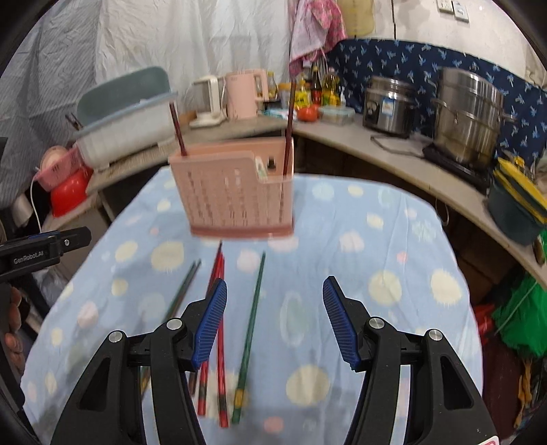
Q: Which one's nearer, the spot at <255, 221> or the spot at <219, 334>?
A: The spot at <219, 334>.
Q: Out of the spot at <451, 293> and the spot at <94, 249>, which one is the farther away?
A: The spot at <94, 249>.
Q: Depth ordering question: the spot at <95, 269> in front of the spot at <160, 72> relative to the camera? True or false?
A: True.
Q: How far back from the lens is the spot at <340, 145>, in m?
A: Roughly 0.647 meters.
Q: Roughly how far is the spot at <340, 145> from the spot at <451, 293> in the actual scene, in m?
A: Roughly 0.567 meters.
